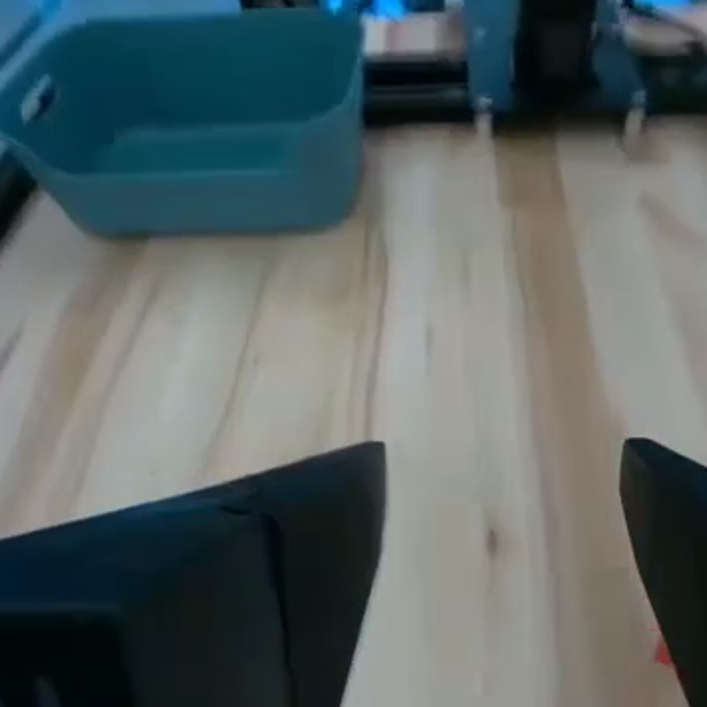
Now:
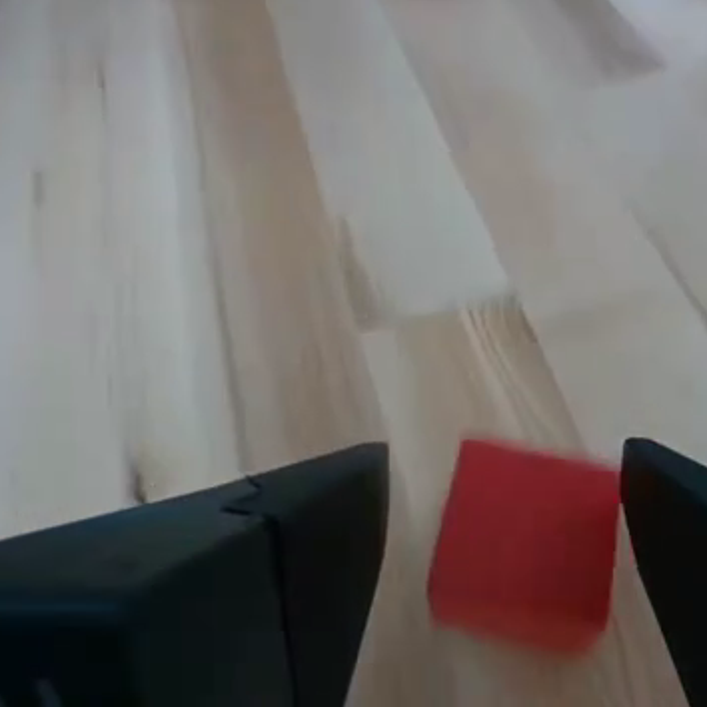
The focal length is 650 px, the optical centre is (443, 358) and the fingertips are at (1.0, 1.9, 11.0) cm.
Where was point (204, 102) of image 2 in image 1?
[530, 297]
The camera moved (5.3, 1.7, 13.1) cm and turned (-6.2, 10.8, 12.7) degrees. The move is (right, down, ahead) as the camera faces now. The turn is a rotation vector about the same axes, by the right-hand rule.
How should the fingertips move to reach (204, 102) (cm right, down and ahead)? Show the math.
Same point in image 1: (530, 297)
Lens distortion: small
With the camera's turn undone = (530, 297) rotated by (6.2, -10.8, -12.7) degrees = (385, 222)
Parallax in x = 385 - 204 = 181 px
Pixels from centre = 385 - 443 = -58 px
Depth = (focal length * move right - pixels from centre * move ahead) / parallax = (650 * 5.3 - (-58) * 13.1) / 181 = (3445 - (-759.8)) / 181 = 4204.8 / 181 = 23.2 cm
Right of the camera = (x - centre x) * depth / focal length = (204 - 443) * 23.2 / 650 = -8.5 cm
Down from the camera = (y - centre y) * depth / focal length = (102 - 358) * 23.2 / 650 = -9.1 cm
Offset = (right, down, depth) - fingertips = (-8.5, -9.1, 23.2) - (1.0, 1.9, 11.0) = (-9.5, -11.0, 12.2) cm
Between the fingers? no
